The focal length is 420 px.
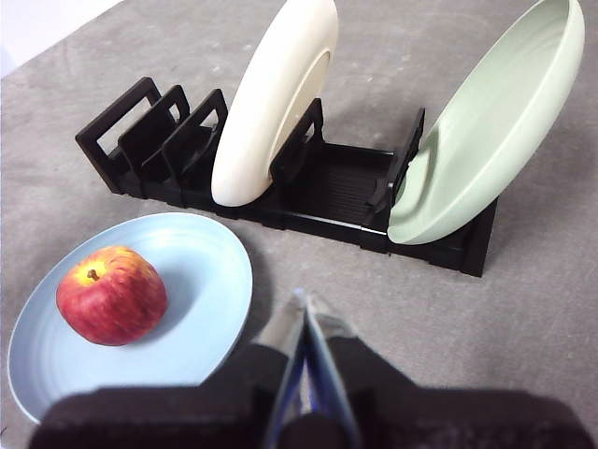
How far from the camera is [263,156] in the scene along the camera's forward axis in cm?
31.3

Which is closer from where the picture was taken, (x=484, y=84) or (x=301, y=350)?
(x=301, y=350)

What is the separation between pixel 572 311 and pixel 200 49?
2.100ft

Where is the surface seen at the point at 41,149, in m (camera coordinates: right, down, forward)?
(-0.356, -0.100, 0.568)

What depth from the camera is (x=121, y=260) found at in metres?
0.32

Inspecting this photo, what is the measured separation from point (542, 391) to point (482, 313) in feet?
0.20

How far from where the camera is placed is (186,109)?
0.49 metres

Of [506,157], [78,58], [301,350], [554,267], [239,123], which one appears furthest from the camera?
[78,58]

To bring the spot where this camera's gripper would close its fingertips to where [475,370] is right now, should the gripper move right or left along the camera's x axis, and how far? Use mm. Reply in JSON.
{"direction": "right", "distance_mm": 115}

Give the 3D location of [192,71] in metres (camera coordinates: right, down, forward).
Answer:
(-0.173, -0.232, 0.646)

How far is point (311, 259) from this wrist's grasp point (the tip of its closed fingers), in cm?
24.1

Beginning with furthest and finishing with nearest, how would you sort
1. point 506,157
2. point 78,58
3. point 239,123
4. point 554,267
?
point 78,58
point 554,267
point 239,123
point 506,157

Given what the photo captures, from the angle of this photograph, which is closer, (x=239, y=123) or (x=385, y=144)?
(x=239, y=123)

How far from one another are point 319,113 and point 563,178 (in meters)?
0.23

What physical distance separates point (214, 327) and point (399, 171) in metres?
0.19

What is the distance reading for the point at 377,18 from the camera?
2.177ft

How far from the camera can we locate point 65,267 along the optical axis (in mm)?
385

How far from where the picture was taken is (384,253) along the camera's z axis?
36.5 cm

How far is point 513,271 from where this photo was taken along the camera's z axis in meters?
0.33

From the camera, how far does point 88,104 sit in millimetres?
631

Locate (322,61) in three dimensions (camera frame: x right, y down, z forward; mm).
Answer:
(13, -129, 336)

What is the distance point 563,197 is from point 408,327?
18.8 cm

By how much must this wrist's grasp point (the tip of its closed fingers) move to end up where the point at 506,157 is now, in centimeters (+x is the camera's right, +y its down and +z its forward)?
(10.4, -6.0, 8.7)

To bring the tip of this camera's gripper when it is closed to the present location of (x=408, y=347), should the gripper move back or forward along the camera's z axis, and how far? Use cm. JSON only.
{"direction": "forward", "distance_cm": 17.2}

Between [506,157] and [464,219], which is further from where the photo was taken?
[464,219]

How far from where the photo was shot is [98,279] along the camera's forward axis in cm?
30.7

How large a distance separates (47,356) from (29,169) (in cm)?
30.3
